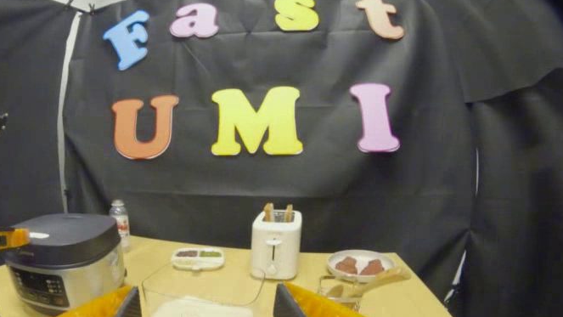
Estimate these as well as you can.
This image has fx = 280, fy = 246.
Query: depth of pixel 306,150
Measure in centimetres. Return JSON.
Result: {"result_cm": 102.9}
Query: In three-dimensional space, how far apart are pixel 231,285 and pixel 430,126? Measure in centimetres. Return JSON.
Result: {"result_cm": 97.9}
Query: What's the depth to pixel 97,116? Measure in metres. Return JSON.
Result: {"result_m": 1.027}
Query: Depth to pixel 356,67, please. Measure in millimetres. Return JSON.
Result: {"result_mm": 1049}
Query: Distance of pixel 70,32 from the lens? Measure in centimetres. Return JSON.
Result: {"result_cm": 99.4}
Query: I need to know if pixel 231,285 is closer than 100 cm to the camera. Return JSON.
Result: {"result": true}
